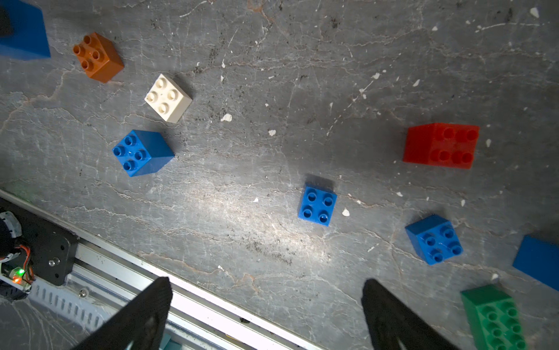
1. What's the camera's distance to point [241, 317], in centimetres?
Estimated at 24.0 cm.
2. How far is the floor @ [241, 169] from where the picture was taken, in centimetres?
21.7 cm from the camera.
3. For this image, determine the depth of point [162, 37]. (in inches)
That's 8.3 in.
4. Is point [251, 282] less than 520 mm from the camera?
Yes
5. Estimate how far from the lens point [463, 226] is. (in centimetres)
Close to 19.7 cm.
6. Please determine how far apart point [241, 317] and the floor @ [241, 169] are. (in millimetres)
Around 169 mm, point to point.
